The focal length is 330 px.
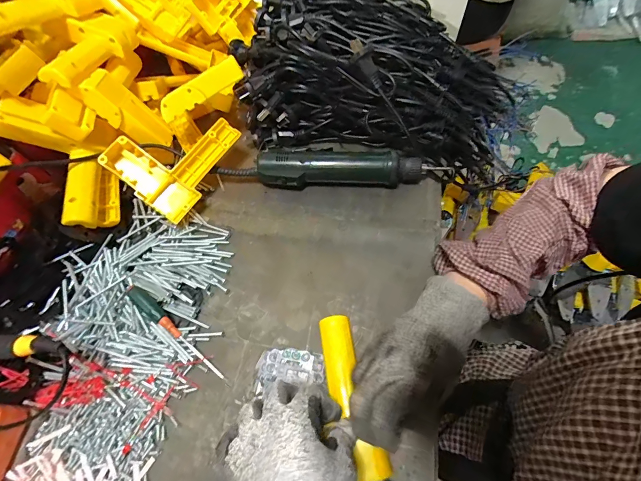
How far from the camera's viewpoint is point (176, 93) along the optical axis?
0.41 meters

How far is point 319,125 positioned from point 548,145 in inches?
57.07

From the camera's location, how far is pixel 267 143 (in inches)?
18.78

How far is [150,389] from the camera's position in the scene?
0.33 metres

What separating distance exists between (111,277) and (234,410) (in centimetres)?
20.3

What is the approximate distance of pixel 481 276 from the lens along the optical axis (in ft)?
1.02

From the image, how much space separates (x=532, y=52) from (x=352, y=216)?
1707 mm

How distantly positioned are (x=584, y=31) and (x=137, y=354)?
222.3 centimetres

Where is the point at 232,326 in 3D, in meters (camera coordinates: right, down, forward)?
(-0.097, 0.095, 0.369)

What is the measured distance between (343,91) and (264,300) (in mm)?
284

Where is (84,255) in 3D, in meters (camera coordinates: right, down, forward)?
(-0.285, 0.018, 0.403)

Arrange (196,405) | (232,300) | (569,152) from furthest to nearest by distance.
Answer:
(569,152) → (232,300) → (196,405)

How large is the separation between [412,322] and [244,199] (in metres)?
0.27

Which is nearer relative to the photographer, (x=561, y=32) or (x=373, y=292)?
(x=373, y=292)

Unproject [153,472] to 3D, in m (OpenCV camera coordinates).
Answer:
(-0.153, 0.212, 0.306)

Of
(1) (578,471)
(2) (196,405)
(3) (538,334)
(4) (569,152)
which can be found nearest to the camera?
(1) (578,471)

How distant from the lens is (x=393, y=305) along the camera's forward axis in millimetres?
364

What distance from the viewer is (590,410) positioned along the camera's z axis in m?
0.23

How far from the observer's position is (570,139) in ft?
4.73

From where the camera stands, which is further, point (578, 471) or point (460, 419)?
point (460, 419)

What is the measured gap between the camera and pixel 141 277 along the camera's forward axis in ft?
1.24

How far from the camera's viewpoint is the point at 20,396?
12.84 inches

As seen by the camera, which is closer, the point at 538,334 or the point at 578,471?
the point at 578,471
